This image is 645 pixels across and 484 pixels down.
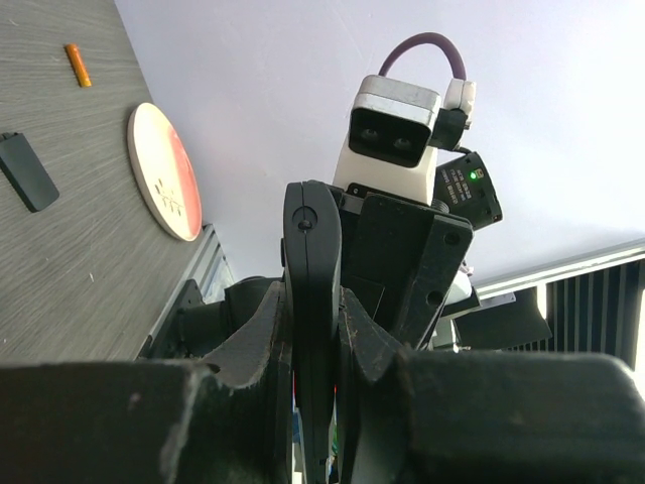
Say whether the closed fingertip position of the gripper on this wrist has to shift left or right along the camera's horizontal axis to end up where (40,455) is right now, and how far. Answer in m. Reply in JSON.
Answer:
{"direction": "left", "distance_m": 0.018}

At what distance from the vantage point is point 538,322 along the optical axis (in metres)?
0.982

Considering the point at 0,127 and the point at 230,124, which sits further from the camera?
the point at 230,124

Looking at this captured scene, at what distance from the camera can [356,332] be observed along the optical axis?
0.312 ft

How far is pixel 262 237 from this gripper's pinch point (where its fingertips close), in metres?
0.663

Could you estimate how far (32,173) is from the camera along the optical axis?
313mm

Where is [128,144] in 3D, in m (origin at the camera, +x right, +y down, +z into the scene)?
(-0.249, -0.127, 0.501)

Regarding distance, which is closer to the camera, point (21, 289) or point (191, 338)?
point (21, 289)

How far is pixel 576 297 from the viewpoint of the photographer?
10.073 ft

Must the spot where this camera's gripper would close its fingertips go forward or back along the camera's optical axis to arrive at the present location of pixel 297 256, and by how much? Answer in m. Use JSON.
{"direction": "back", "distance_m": 0.055}

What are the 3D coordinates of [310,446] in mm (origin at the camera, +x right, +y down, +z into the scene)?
(-4, 58, 113)

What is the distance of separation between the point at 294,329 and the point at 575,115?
2.763ft

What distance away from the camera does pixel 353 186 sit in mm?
232

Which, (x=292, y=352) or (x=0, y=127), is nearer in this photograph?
(x=292, y=352)

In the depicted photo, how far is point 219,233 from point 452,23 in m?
0.566

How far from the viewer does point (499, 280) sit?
872 millimetres

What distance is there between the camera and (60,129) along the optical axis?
1.219 ft

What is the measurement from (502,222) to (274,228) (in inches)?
18.66

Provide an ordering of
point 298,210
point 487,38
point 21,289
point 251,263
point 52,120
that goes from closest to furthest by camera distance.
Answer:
1. point 298,210
2. point 21,289
3. point 52,120
4. point 487,38
5. point 251,263

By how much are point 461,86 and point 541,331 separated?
0.958m

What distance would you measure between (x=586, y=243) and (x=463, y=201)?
2.470ft

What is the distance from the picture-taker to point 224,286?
2.503 feet

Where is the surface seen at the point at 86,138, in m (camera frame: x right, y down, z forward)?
(-0.249, -0.111, 0.411)

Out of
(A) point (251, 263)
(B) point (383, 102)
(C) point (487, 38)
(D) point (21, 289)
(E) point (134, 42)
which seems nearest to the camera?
(B) point (383, 102)

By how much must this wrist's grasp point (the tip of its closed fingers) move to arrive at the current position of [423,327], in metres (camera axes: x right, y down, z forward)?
(0.054, 0.024, 0.051)

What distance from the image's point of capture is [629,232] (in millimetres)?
852

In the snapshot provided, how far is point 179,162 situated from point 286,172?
193 mm
